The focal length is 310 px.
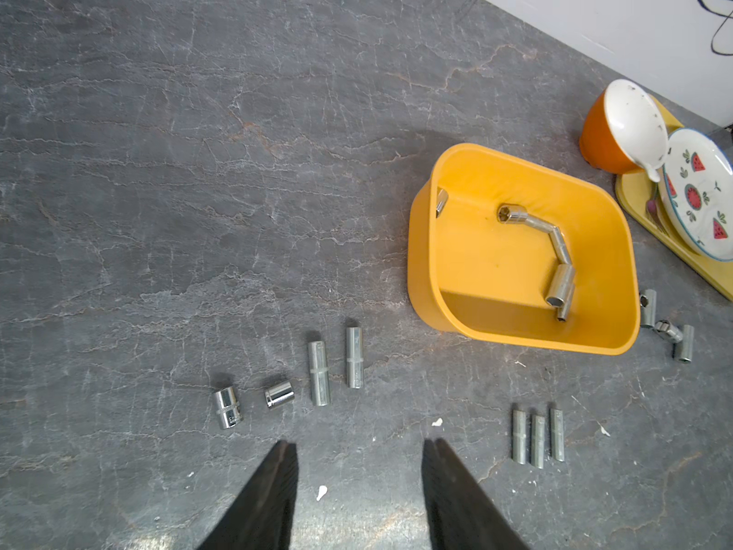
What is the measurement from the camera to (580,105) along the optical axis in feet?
1.53

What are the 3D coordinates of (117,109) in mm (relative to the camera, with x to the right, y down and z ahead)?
(-201, -125, 245)

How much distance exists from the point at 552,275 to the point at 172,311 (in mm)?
398

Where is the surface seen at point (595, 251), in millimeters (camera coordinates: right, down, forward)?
(264, -25, 362)

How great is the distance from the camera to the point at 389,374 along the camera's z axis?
282mm

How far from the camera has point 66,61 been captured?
23.8 centimetres

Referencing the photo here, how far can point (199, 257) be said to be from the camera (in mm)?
245

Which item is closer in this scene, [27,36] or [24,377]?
[24,377]

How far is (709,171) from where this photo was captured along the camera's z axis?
53.5cm

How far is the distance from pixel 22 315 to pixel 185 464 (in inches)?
5.70

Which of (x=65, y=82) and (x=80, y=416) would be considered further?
(x=65, y=82)

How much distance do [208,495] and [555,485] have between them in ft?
1.09

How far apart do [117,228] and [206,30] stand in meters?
0.19

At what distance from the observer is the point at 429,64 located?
37.5cm

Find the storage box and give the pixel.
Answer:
(421, 256)

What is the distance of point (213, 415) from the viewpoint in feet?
0.75

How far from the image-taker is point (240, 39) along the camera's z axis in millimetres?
294
